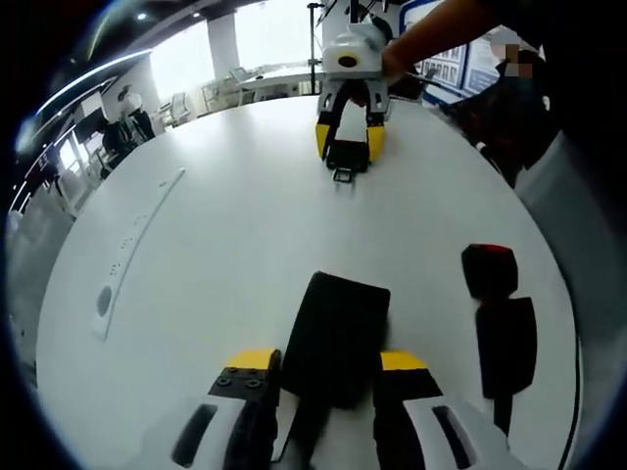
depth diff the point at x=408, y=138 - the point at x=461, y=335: 19cm
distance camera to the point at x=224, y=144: 32cm
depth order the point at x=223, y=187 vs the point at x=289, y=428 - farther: the point at x=223, y=187
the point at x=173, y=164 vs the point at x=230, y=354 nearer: the point at x=230, y=354
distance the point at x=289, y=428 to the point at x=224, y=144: 42cm
